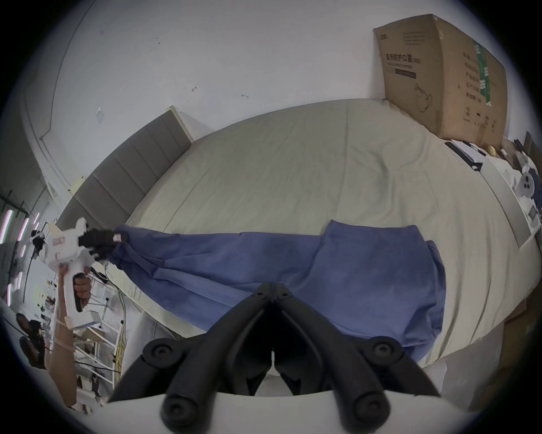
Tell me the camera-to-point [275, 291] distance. 92mm
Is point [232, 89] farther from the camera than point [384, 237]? yep
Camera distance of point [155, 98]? 863mm
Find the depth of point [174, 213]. 481mm
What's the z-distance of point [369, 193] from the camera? 282mm
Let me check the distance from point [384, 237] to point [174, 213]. 575mm
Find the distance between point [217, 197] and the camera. 444mm
